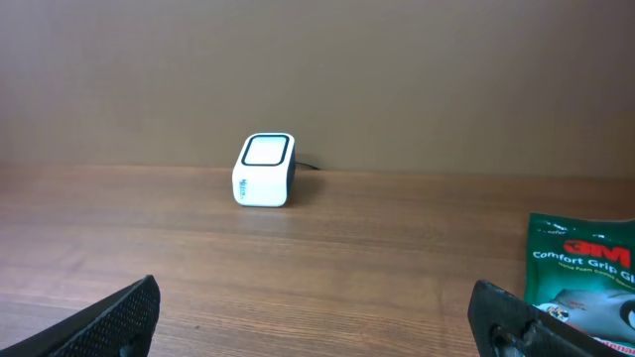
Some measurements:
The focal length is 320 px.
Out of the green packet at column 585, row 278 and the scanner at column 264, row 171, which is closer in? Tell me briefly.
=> Closer: the green packet
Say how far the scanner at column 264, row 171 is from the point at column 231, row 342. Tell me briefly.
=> 27 cm
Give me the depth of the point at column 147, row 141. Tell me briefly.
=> Somewhere near 69 cm.
